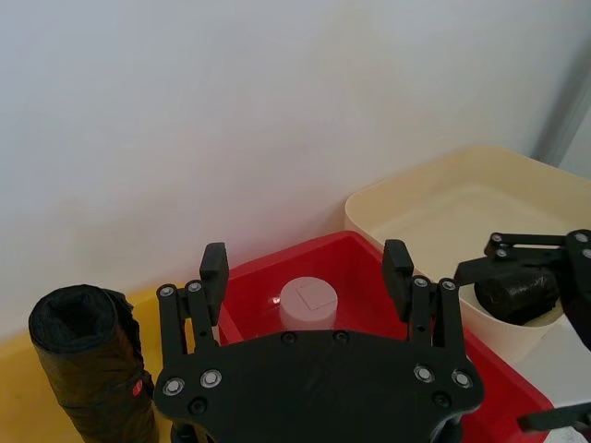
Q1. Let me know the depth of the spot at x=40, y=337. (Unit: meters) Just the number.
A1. 0.179

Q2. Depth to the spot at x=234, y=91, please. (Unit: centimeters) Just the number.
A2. 30.1

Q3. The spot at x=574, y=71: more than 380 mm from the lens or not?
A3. yes

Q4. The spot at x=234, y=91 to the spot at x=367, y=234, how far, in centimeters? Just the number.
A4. 20.9

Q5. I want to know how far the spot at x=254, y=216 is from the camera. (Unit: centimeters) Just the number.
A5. 38.3

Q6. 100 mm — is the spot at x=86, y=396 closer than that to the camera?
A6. no

